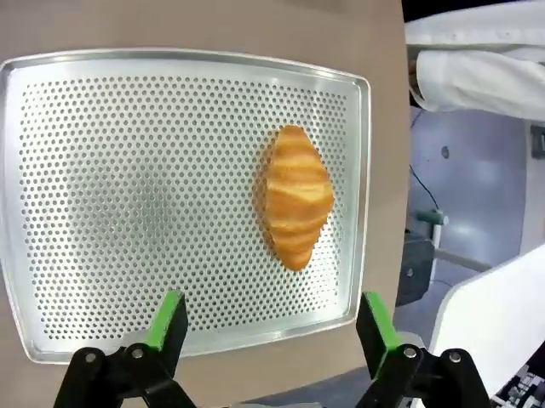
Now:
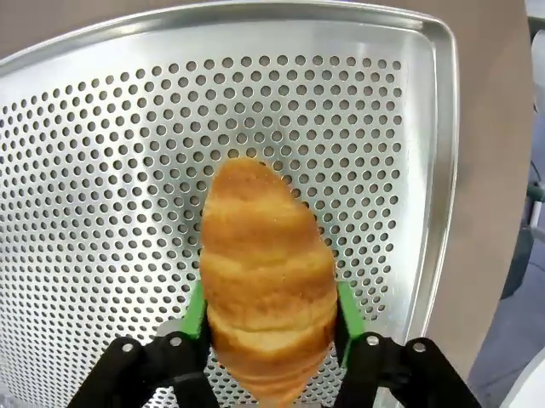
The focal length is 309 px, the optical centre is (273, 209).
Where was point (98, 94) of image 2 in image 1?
[222, 88]
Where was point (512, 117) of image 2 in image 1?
[397, 124]
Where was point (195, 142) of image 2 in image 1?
[266, 119]
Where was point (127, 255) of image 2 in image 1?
[221, 173]
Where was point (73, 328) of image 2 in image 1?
[164, 229]
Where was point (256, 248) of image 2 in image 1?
[307, 153]
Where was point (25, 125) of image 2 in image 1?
[171, 92]
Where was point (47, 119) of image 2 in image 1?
[188, 93]
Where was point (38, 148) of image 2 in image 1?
[178, 107]
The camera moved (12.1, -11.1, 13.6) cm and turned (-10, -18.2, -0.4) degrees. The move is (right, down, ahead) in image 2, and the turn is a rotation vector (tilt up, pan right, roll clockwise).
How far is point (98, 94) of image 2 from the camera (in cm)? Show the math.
In image 1: (222, 88)
Lens distortion: too large to triangulate
Depth: about 12.4 cm
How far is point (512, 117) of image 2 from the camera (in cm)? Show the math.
In image 1: (397, 124)
Lens distortion: too large to triangulate
Depth: about 14.5 cm
